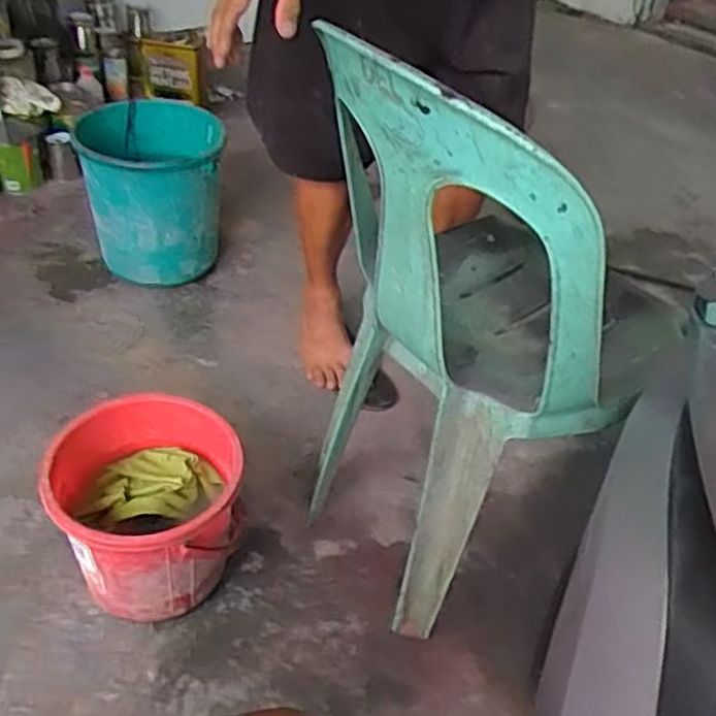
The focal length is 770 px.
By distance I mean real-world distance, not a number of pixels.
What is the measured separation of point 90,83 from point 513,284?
1.593 meters

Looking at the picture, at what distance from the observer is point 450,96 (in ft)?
1.896

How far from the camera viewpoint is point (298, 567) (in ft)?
3.713

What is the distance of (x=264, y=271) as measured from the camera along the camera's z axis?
1741 millimetres

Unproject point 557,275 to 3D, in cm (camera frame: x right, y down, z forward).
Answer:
(17.3, -7.1, 66.4)

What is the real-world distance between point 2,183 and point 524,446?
55.20 inches

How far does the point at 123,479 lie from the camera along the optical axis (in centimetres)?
104.0

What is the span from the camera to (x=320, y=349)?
146.3cm

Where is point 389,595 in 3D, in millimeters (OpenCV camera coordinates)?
(45, 343, 1105)

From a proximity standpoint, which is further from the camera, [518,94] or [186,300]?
[186,300]

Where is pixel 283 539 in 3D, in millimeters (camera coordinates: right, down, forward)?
(-115, 277, 1173)

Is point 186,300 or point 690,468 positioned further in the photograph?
point 186,300

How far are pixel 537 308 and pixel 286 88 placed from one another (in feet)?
1.508

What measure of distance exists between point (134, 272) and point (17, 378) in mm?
348

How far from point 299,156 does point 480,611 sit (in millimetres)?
741

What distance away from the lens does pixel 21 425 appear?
4.222 ft

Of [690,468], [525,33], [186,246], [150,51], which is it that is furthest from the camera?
[150,51]

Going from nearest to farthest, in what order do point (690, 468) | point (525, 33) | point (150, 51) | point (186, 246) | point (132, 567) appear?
point (690, 468), point (132, 567), point (525, 33), point (186, 246), point (150, 51)

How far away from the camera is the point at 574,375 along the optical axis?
30.50 inches

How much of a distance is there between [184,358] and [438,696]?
2.511ft

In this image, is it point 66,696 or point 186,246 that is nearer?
point 66,696

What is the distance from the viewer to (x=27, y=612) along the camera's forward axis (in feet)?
3.440

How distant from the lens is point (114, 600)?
1002 mm
